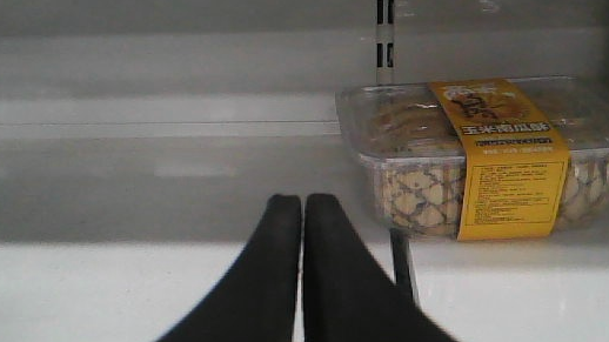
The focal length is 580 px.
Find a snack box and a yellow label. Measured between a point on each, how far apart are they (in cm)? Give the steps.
Snack box: at (396, 131), depth ≈ 47.8 cm
Yellow label: at (517, 152), depth ≈ 42.4 cm
Difference across the image ≈ 8.0 cm
Depth difference = 47.8 - 42.4 = 5.4 cm
Distance = sqrt(difference across the image^2 + depth difference^2) = sqrt(8.0^2 + 5.4^2) = 9.7 cm
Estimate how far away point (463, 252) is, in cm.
46.0
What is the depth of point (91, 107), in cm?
68.3
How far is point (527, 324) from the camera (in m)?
0.387
